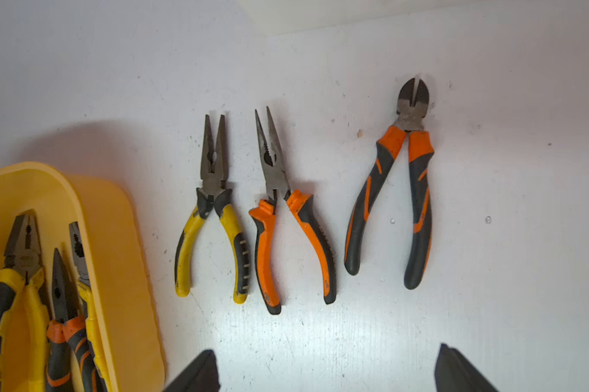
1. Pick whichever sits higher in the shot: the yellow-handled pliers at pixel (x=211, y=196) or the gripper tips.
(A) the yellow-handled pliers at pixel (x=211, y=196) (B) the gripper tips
(A)
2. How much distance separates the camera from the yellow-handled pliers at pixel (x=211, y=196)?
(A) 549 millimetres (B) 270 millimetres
(B)
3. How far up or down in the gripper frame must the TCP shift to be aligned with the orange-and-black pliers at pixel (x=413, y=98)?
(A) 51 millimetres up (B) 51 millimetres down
(A)
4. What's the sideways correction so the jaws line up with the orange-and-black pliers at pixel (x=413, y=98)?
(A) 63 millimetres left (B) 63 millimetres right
(B)
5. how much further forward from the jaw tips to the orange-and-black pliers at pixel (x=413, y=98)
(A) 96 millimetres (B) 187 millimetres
(B)
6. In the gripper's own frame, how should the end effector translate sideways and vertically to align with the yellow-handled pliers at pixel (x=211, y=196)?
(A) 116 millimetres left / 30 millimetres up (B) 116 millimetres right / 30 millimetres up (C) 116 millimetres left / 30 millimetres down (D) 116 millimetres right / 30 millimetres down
(C)
